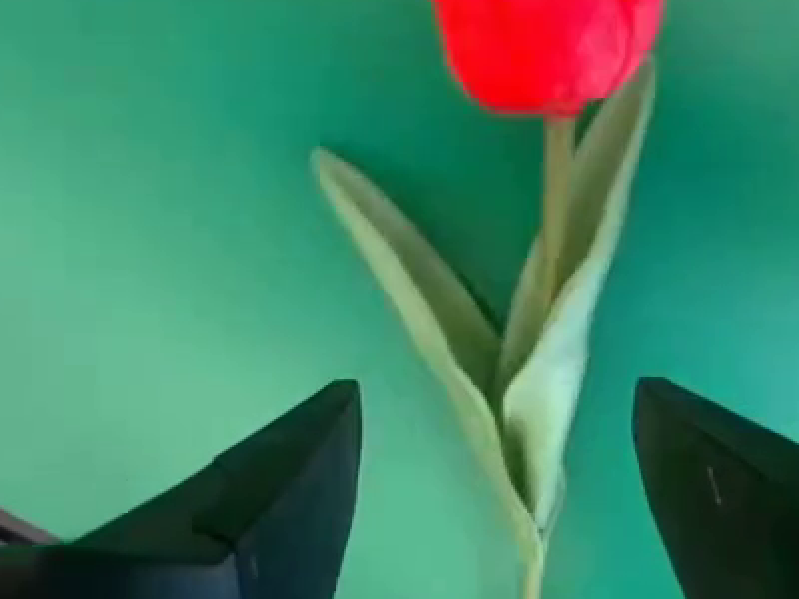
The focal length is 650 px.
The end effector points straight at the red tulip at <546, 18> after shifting 0 cm right and 6 cm up.
